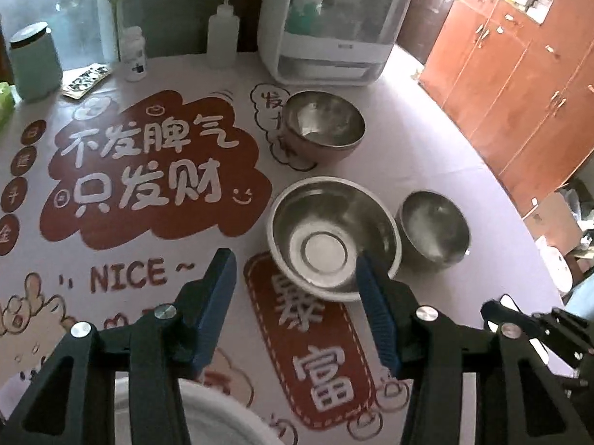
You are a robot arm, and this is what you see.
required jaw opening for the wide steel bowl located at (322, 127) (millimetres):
118
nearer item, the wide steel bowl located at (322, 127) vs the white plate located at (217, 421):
white plate
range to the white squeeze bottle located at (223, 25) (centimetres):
49.8
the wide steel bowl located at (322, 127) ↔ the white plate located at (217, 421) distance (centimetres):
40.0
